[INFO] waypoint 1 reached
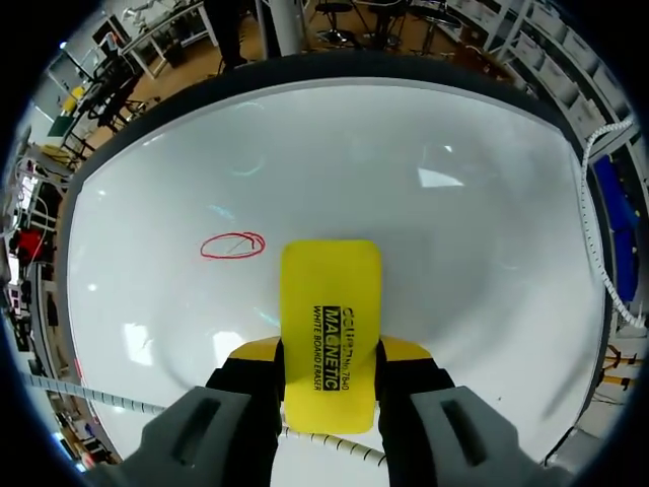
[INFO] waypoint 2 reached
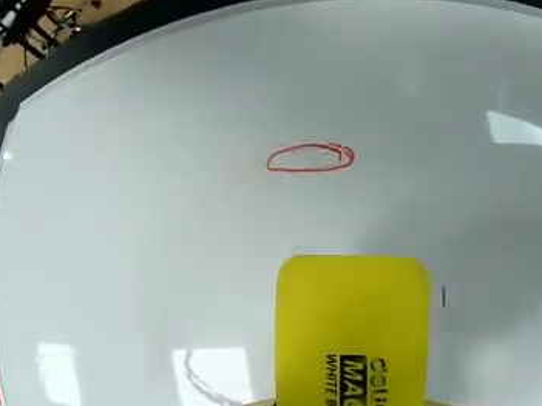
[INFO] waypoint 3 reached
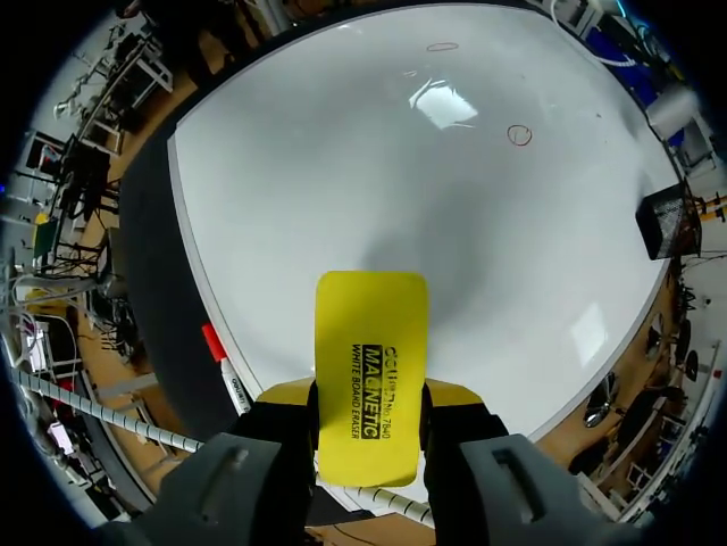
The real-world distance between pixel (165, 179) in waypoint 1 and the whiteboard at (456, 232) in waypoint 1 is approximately 0.245 m.
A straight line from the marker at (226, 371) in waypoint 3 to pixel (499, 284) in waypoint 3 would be 0.253 m long.
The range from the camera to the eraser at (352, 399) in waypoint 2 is 0.077 m.
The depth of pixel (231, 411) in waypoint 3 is 0.187 m.
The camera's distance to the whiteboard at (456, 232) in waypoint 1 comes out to 0.128 m.
